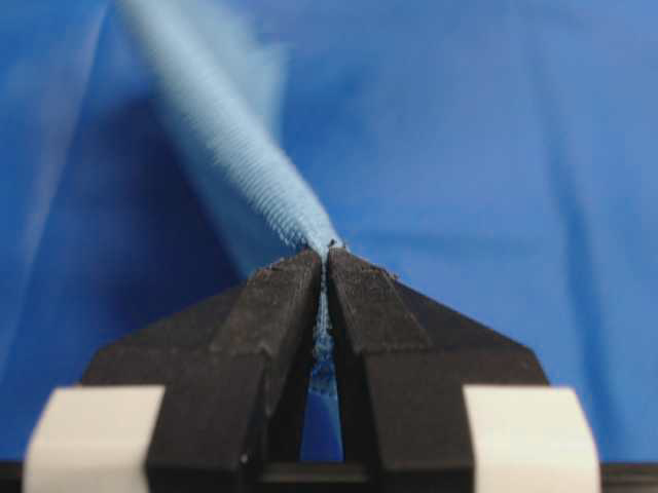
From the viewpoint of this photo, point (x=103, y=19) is 0.428 m away.
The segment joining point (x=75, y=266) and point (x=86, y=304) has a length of 0.024 m.
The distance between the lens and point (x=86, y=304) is 0.328 m.
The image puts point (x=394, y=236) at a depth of 0.334 m.
